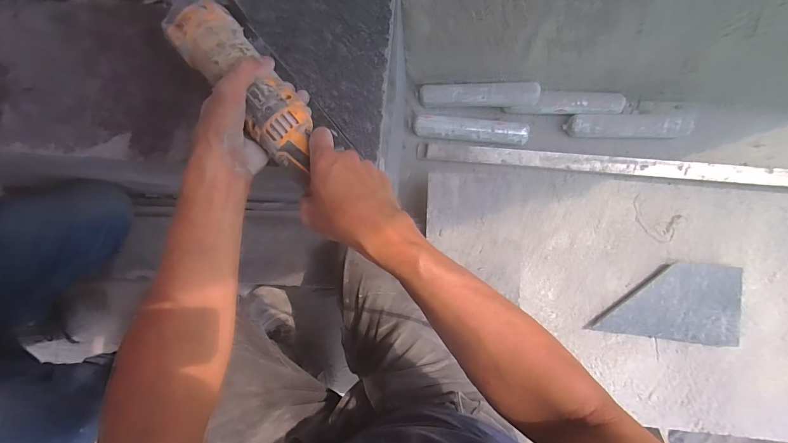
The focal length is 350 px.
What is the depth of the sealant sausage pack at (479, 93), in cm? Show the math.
Endpoints: (419, 95), (540, 94)
True size ≈ 27.4 cm
Apparent size = √((540 − 419)² + (95 − 94)²) = 121 px
Distance = focal length × true size ÷ apparent size = 350 × 27.4 ÷ 121 = 79.3 cm
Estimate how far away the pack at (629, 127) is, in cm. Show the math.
Endpoints: (564, 125), (694, 125)
True size ≈ 28.9 cm
Apparent size = 694 − 564 = 130 px
Distance = focal length × true size ÷ apparent size = 350 × 28.9 ÷ 130 = 77.8 cm
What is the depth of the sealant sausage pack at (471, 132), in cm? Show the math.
Endpoints: (412, 125), (529, 135)
True size ≈ 27.2 cm
Apparent size = √((529 − 412)² + (135 − 125)²) = 117 px
Distance = focal length × true size ÷ apparent size = 350 × 27.2 ÷ 117 = 81.4 cm
